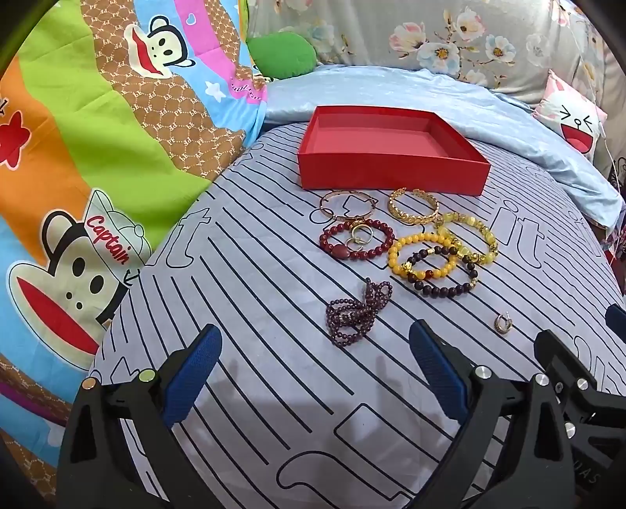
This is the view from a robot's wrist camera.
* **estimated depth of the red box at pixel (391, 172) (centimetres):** 25.9
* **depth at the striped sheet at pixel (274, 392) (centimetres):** 14.2
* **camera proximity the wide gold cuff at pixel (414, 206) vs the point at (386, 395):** point at (386, 395)
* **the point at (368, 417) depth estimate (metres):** 0.125
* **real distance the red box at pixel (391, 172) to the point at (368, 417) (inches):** 9.7
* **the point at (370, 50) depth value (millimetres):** 829
